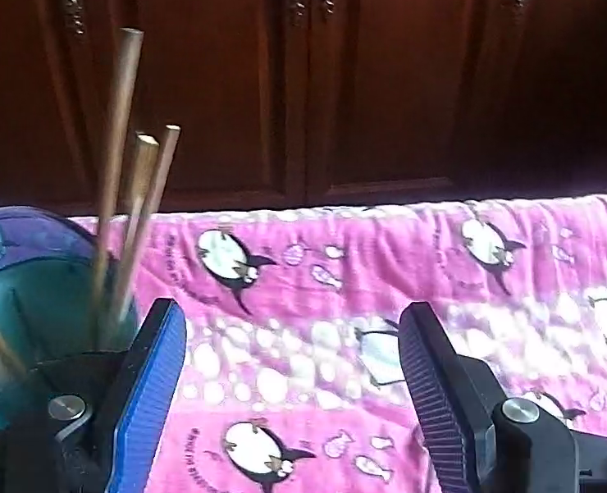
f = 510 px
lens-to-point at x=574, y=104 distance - 104.5cm
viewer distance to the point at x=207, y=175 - 106.0cm
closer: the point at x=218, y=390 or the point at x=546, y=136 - the point at x=218, y=390
